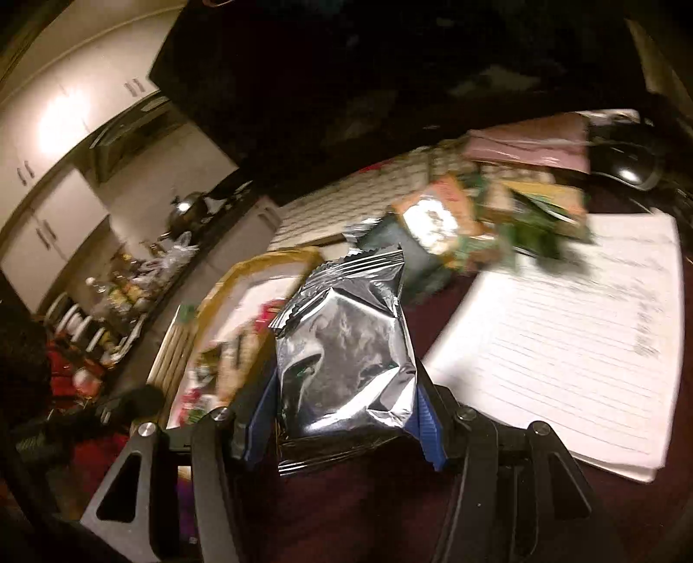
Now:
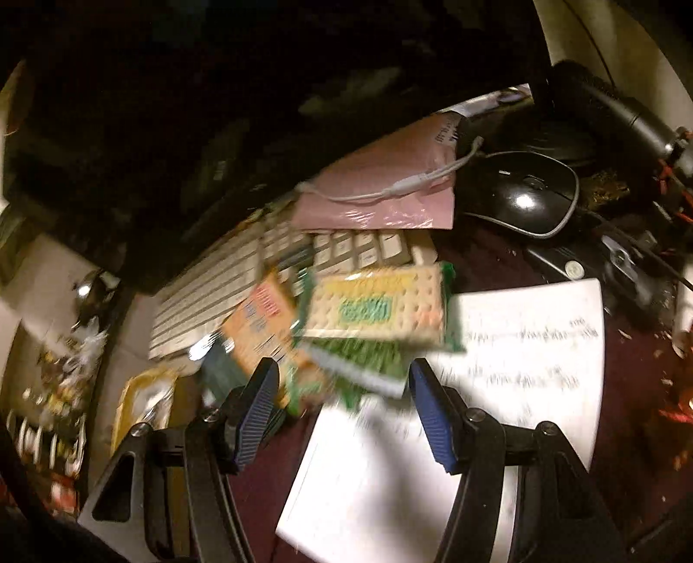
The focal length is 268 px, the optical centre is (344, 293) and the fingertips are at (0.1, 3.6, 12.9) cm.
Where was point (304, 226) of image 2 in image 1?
[475, 156]
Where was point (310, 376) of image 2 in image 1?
[481, 242]
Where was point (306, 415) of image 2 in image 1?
[470, 275]
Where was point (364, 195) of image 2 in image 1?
[526, 142]
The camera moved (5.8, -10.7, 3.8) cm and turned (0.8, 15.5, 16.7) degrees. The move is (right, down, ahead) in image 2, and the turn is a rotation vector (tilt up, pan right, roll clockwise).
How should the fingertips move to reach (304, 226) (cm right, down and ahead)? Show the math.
In image 1: (475, 156)
Lens distortion: too large to triangulate
Depth by eye ≈ 21.3 cm
Right of the camera ≈ -3.3 cm
Down from the camera ≈ -5.5 cm
From the fingertips = (right, down, depth) - fingertips = (-3.3, -5.5, 21.3) - (0.1, 3.6, 12.9) = (-3.4, -9.1, 8.4) cm
Would closing now pinch that exact spot? no
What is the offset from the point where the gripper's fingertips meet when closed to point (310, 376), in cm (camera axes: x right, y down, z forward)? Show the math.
In image 1: (481, 242)
Lens distortion: too large to triangulate
Depth by eye ≈ 16.0 cm
Right of the camera ≈ -2.1 cm
Down from the camera ≈ 5.2 cm
From the fingertips = (right, down, depth) - fingertips = (-2.1, 5.2, 16.0) - (0.1, 3.6, 12.9) = (-2.2, 1.6, 3.1) cm
Would closing now pinch that exact spot? no
